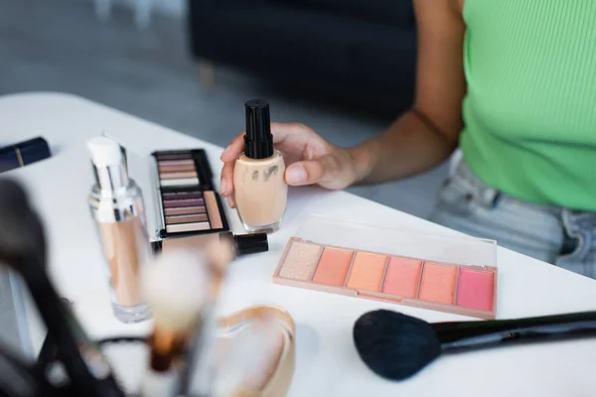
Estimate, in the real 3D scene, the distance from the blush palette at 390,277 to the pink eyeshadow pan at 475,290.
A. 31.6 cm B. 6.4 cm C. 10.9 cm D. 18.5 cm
B
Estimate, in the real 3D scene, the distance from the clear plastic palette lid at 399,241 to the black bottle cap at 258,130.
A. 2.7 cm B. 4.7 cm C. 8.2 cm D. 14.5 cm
D
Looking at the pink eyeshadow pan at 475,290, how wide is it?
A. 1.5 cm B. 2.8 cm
B
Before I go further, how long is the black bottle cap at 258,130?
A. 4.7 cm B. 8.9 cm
A
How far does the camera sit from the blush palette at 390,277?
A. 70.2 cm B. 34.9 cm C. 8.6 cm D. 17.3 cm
A
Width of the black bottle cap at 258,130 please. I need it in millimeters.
19 mm
